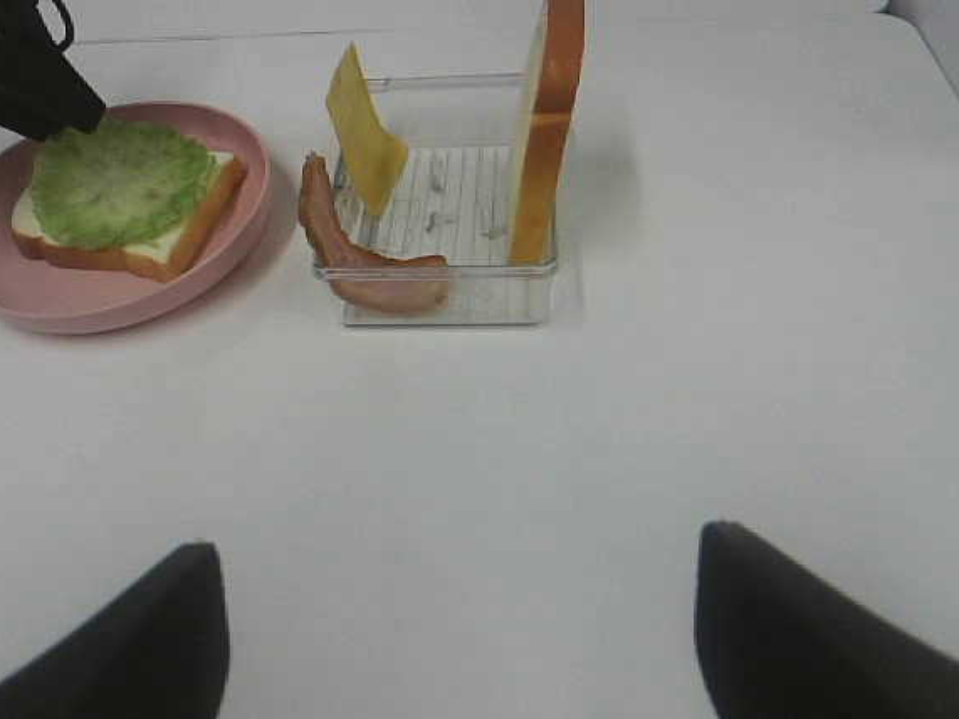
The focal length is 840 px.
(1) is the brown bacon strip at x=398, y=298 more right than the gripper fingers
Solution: No.
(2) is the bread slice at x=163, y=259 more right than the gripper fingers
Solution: No.
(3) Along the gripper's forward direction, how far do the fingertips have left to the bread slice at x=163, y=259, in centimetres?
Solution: 38.3 centimetres along the approach axis.
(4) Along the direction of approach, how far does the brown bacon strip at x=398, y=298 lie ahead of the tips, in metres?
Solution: Looks like 0.345 metres.
